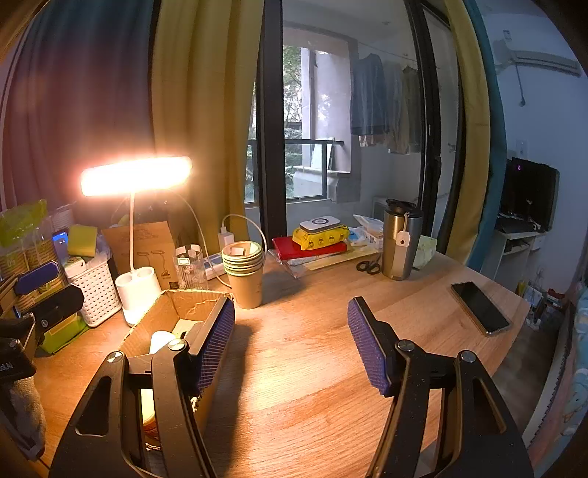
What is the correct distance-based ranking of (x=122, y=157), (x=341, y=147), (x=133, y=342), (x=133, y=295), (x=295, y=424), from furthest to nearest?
(x=341, y=147), (x=122, y=157), (x=133, y=295), (x=133, y=342), (x=295, y=424)

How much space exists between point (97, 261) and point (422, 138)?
1331mm

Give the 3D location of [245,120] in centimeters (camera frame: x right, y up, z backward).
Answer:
(-10.5, 28.1, -47.4)

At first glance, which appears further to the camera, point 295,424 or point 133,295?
point 133,295

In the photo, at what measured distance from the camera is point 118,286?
0.336m

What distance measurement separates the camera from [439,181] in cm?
98.2

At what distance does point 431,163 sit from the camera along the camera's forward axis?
0.928 metres

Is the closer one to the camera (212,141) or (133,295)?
(133,295)

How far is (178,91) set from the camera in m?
0.383

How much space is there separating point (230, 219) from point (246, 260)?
0.238 m

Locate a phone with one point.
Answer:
(480, 308)

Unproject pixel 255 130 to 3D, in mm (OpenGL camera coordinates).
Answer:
(-107, 333, -627)

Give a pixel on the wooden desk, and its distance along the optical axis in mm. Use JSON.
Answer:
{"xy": [312, 367], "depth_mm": 280}

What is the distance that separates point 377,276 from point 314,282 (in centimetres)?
15.1

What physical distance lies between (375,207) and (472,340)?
7.714 ft

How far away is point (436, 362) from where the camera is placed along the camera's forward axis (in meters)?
0.066

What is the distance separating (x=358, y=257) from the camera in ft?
1.898

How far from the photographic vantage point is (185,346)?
7.3cm

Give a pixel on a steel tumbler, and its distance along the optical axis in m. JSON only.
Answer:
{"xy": [400, 239], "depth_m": 0.414}

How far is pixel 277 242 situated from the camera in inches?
23.72
